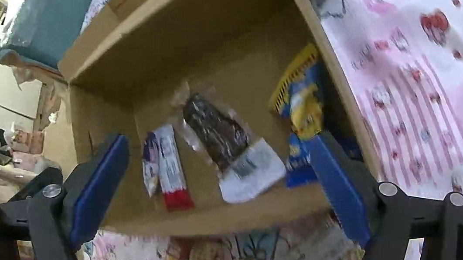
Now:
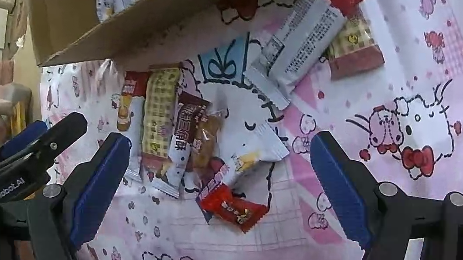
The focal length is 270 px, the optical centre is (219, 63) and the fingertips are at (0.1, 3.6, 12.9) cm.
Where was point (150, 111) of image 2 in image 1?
out of view
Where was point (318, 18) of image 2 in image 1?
[333, 244]
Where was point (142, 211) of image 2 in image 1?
out of view
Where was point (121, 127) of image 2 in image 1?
out of view
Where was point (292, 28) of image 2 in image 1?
[313, 245]
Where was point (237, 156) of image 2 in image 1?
out of view
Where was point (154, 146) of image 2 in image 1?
out of view
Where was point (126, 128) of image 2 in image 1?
out of view
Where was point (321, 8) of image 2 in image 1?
[337, 236]
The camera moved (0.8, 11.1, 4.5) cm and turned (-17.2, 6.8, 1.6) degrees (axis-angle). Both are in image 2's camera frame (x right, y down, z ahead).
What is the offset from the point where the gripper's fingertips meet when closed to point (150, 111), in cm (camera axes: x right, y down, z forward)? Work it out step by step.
Same point in image 1: out of view, so can't triangulate
Estimated depth ≈ 23.9 cm
Right of the camera ≈ -6.3 cm
Down from the camera ≈ 4.4 cm
Offset = (right, down, depth) - fingertips = (-6.3, 4.4, 23.9) - (0.1, 3.6, 12.9) = (-6.4, 0.8, 11.0) cm
If I closed now, would that point be between the fingertips? no
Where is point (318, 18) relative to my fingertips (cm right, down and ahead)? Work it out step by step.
Same point in image 1: (333, 244)
Lens distortion: too large to triangulate
Estimated depth ≈ 16.0 cm
Right of the camera ≈ 6.2 cm
Down from the camera ≈ -2.9 cm
Offset = (right, down, depth) - fingertips = (6.2, -2.9, 16.0) - (0.1, 3.6, 12.9) = (6.1, -6.5, 3.1) cm
If I closed now, would that point be between the fingertips? no
